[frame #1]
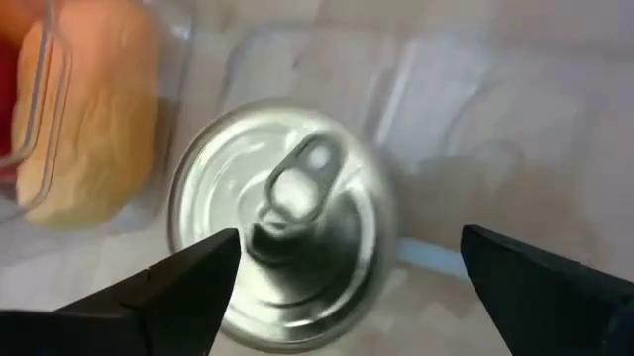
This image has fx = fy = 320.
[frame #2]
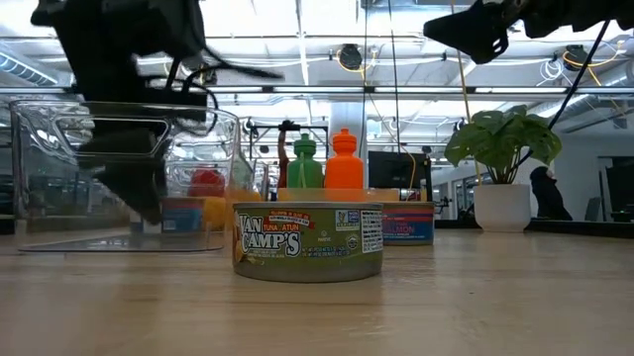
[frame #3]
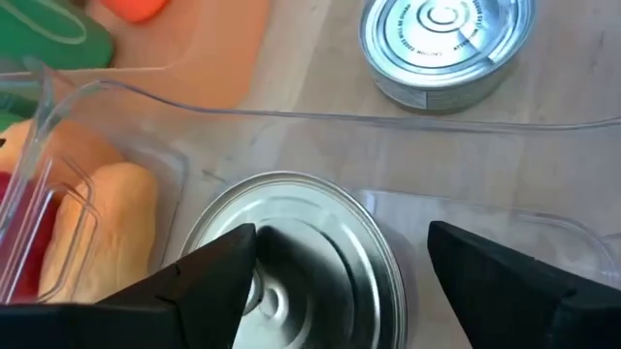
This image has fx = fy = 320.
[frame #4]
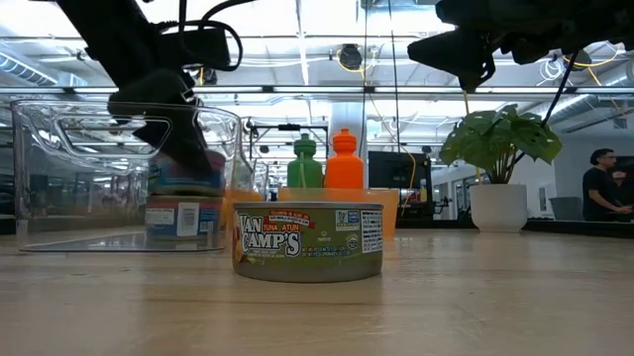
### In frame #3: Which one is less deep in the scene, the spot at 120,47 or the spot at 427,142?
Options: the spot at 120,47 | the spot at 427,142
the spot at 427,142

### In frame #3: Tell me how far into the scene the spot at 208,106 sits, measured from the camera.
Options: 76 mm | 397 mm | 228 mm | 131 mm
228 mm

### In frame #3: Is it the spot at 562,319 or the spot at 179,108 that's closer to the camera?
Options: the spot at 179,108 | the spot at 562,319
the spot at 562,319

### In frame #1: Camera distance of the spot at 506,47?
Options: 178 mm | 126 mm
126 mm

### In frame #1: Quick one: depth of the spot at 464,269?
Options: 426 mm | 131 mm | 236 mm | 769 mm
131 mm

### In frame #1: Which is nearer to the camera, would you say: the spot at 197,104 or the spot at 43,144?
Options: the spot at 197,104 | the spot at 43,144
the spot at 43,144

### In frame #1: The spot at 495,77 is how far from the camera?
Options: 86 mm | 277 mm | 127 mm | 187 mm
127 mm

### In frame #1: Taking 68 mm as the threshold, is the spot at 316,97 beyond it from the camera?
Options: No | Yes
Yes

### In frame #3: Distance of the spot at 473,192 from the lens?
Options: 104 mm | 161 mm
161 mm

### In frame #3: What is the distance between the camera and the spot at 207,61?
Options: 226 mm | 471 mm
226 mm

